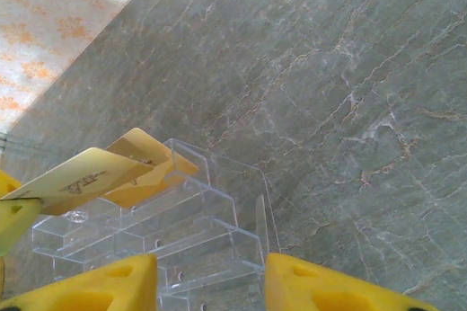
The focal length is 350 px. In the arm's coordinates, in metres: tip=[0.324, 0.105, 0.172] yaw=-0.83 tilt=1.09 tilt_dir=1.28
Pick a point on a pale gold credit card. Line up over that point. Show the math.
Pale gold credit card: at (77, 179)
Spot straight below the gripper: (407, 280)
Error right in the image ≈ -0.129 m
Error up in the image ≈ 0.057 m
Image right, in the arm's axes = (cos(yaw), sin(yaw)) = (cos(-0.83), sin(-0.83)) = (0.675, -0.738)
Image up, in the arm's axes = (-sin(yaw), cos(yaw)) = (0.738, 0.675)
Move = error right × image right + error up × image up = -0.129 × (0.675, -0.738) + 0.057 × (0.738, 0.675) = (-0.045, 0.134) m
Target = tip + move = (0.324, 0.105) + (-0.045, 0.134) = (0.279, 0.239) m
Length of the move = √((-0.045)² + 0.134²) = 0.141 m
Lined up before the move (within 0.02 m)? 0.141 ≥ 0.02, so no
